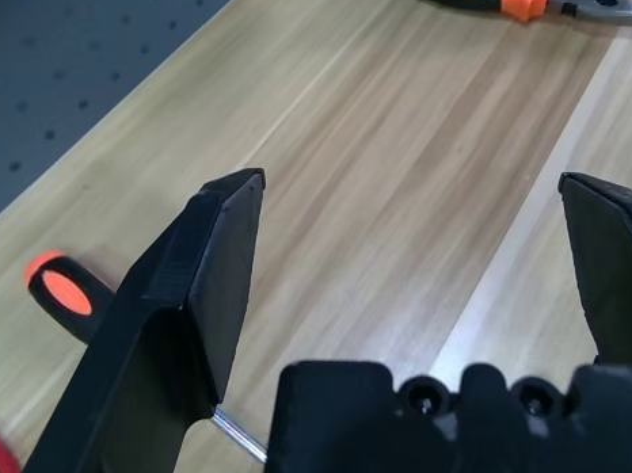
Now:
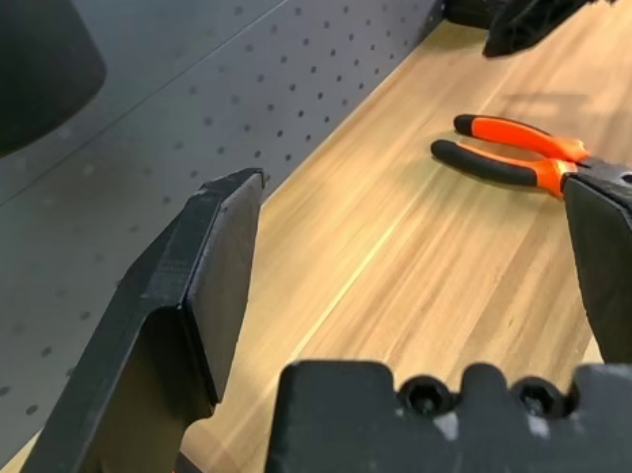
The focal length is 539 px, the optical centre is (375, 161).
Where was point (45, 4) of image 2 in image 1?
out of view
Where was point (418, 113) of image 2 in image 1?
out of view
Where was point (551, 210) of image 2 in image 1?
[514, 38]
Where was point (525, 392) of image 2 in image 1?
on the gripper
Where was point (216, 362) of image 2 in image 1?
on the gripper
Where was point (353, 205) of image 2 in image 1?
[296, 32]
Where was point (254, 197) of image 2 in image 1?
on the gripper
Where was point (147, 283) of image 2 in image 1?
on the gripper
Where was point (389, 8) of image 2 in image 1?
out of view
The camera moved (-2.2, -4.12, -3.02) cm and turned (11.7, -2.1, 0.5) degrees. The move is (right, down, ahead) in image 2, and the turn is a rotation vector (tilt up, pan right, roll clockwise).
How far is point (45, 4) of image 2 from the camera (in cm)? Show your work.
Same point in image 1: out of view, so can't triangulate
Depth by eye ≈ 14.1 cm
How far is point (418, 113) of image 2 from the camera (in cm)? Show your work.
Same point in image 1: out of view, so can't triangulate
Depth by eye ≈ 44.1 cm
